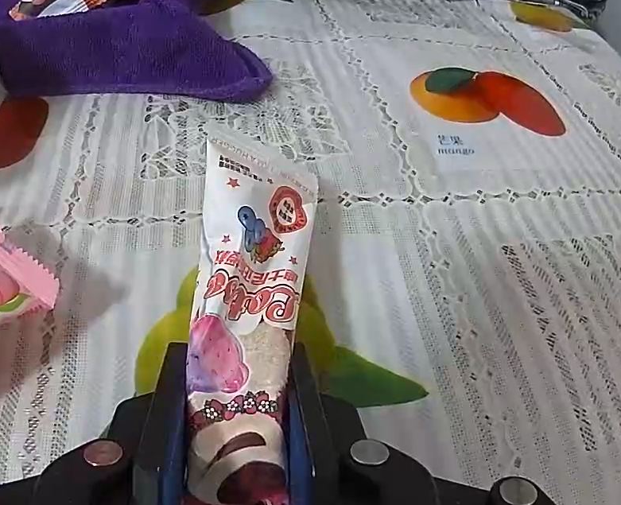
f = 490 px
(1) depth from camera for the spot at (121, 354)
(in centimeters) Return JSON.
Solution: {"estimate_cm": 12.5}
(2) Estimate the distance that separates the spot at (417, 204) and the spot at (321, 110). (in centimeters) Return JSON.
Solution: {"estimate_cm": 6.1}
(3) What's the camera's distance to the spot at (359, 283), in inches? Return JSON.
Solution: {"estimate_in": 5.8}
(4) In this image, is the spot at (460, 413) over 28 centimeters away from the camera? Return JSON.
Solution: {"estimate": false}
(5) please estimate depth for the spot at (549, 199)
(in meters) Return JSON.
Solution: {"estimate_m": 0.178}
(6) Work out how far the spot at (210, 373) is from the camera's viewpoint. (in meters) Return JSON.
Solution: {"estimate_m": 0.103}
